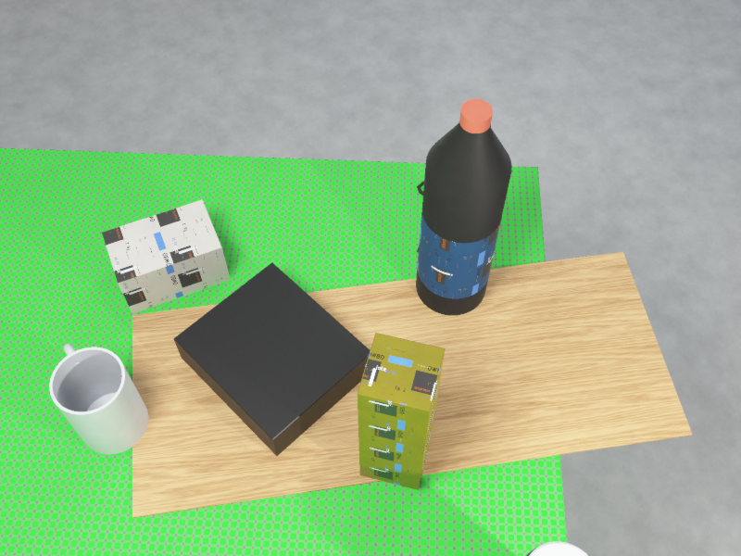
**I need to know if the box at (397,409) is closer than 1000 mm to the camera. Write 1 for yes and 0 for no.**
1

**Tell me if the surface at (657,176) is nearer to the camera than 900 mm. Write 1 for yes and 0 for no.**
0

**What's the camera's distance to the surface at (329,157) in millimetres? Just the number.**
2149

**Would you say the surface at (189,80) or the mug at (92,390) is farther from the camera?**
surface at (189,80)

**closest to cam between the surface at (223,47) and the surface at (395,195)?**
surface at (395,195)

